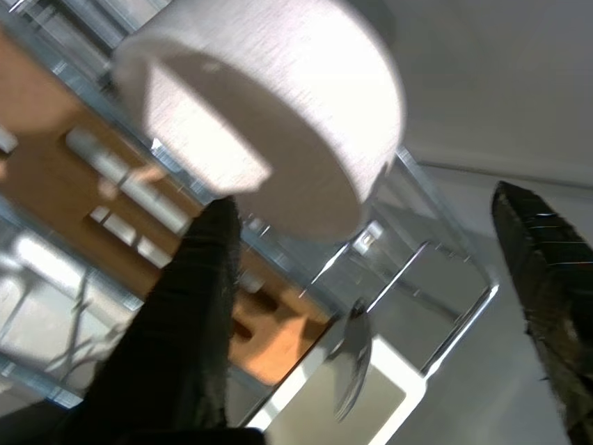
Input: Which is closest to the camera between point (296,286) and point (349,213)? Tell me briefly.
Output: It's point (349,213).
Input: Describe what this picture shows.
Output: A gripper's two black fingers reach toward a metal wire rack holding a white, rounded piece of dishware, with a slotted brown-orange piece and a white-rimmed object nearby.
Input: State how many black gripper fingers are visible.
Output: There are two black gripper fingers.
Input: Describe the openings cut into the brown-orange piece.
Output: long, narrow slots
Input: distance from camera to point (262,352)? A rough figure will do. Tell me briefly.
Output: Maybe 21 centimetres.
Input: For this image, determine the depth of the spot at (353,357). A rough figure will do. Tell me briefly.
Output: 20 centimetres from the camera.
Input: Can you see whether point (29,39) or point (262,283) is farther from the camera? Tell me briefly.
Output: The farther one is point (262,283).
